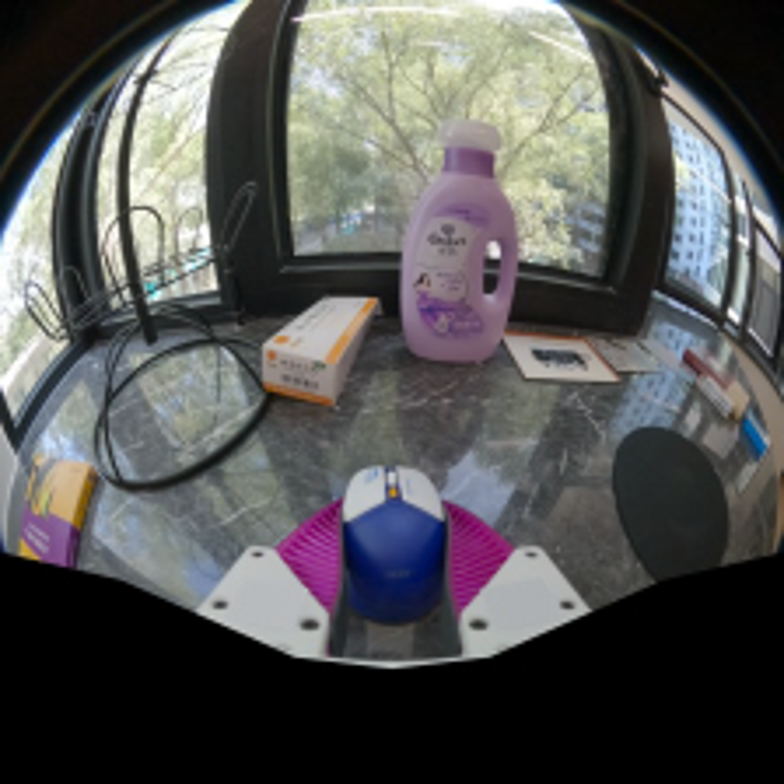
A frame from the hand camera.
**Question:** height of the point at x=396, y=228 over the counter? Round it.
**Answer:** 13 cm

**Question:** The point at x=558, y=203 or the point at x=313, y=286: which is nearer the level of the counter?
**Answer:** the point at x=313, y=286

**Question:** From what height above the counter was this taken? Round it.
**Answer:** 19 cm

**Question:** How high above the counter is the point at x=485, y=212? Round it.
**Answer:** 17 cm

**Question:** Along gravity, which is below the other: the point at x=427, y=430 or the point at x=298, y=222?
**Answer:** the point at x=427, y=430

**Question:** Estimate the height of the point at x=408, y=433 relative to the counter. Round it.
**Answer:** 0 cm

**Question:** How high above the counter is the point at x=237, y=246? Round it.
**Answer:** 13 cm

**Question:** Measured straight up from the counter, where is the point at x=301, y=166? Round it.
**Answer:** 23 cm

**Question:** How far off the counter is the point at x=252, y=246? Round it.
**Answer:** 12 cm

